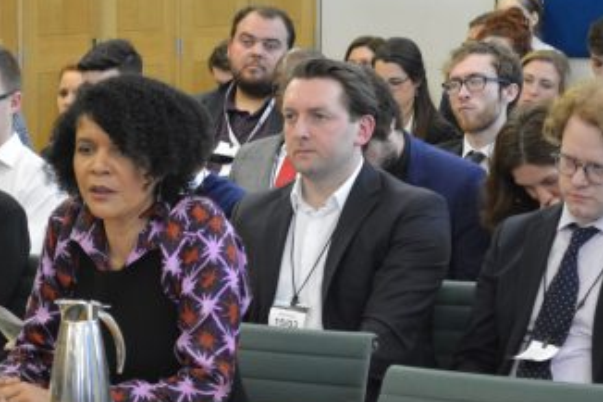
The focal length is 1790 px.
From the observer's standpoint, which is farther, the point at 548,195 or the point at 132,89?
the point at 548,195

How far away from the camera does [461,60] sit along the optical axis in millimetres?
6451

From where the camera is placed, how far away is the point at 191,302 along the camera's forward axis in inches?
136

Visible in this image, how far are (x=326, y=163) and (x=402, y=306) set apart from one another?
449mm

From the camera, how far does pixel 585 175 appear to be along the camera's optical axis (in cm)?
415

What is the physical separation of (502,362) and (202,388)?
1.03m

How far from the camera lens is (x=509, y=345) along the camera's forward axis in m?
4.19

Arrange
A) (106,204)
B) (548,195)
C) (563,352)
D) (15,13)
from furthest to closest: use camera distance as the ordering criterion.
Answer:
(15,13) → (548,195) → (563,352) → (106,204)

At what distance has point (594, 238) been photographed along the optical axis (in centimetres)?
418

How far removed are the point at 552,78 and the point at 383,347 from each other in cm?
283

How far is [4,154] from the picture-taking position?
5.90m

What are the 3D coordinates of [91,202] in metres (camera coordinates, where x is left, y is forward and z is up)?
(0.41, 3.50, 0.00)

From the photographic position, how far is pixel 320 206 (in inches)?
185

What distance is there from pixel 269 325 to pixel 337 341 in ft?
1.23

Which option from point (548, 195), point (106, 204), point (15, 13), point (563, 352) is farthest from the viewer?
point (15, 13)

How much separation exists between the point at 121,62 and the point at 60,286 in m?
3.58

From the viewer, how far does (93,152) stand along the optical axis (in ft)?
11.5

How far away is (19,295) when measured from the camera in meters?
4.85

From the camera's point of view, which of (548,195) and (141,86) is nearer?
(141,86)

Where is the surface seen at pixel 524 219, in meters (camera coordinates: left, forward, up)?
(-0.53, 4.33, -0.04)

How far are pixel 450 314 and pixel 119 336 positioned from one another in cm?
170

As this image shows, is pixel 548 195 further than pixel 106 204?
Yes

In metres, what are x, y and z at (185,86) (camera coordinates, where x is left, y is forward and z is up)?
(0.73, 11.29, 0.72)
